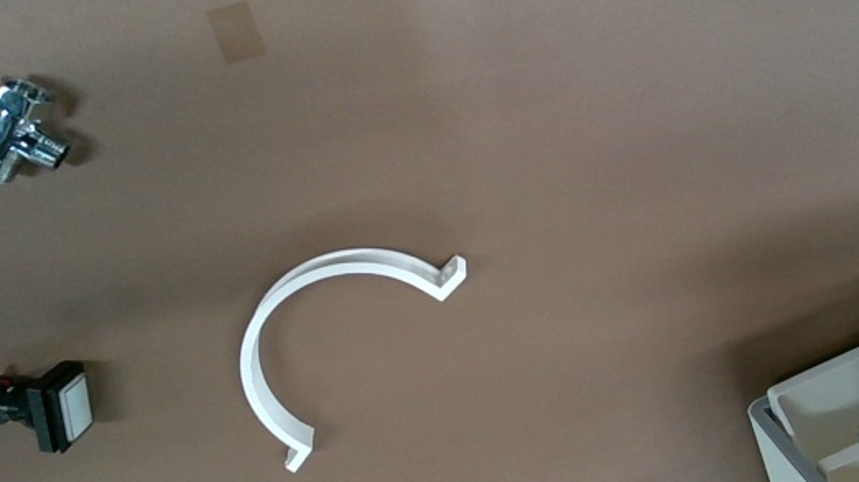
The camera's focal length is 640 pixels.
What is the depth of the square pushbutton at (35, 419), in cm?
40.7
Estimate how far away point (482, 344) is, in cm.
46.0
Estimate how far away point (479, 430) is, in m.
0.490
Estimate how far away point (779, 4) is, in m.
0.398
